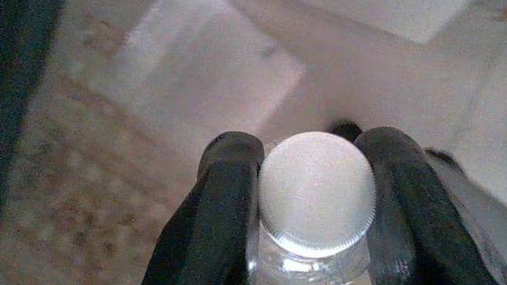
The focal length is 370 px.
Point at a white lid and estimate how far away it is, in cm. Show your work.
Pixel: (315, 177)
Opposite edges: (317, 132), (317, 257)
Size in pixels = 257 - 132 = 125 px
Physical size ≈ 2.9 cm
Distance = focal length * physical size / size in pixels = 370 * 2.9 / 125 = 8.6 cm
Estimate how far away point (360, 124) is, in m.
0.623
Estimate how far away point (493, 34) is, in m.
0.582
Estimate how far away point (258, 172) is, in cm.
8.2
